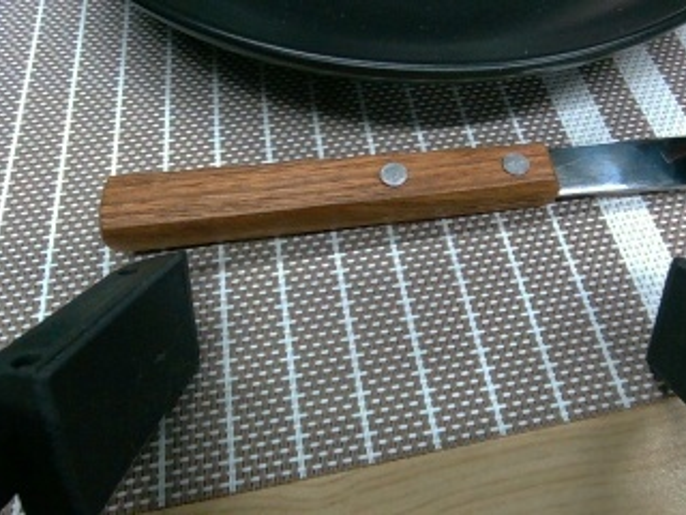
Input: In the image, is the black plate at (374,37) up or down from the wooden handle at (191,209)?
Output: Up.
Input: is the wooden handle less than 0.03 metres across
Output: Yes.
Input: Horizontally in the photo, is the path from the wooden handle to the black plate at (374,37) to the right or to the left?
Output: Right.
